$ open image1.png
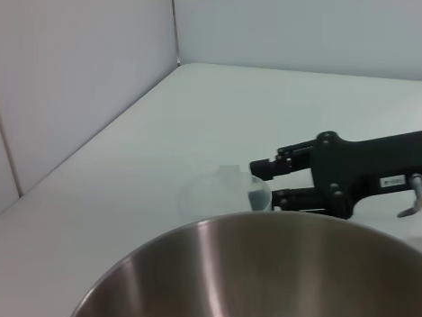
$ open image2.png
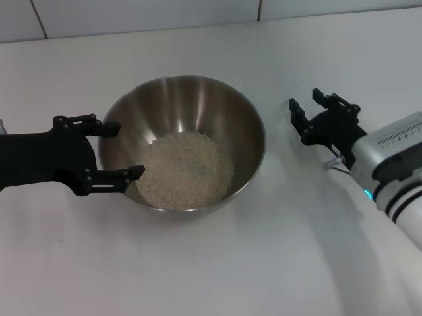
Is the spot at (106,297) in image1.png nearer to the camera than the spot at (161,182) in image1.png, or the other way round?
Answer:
The spot at (106,297) in image1.png, by the look of it.
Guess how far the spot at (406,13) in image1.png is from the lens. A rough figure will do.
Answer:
It's about 73 cm away.
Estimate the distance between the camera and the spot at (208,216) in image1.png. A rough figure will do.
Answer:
About 51 cm from the camera.
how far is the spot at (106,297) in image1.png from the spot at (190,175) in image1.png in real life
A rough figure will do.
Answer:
Close to 28 cm.
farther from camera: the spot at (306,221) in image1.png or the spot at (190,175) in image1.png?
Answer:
The more distant is the spot at (190,175) in image1.png.
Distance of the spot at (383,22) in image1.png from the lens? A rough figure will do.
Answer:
It's about 74 cm away.
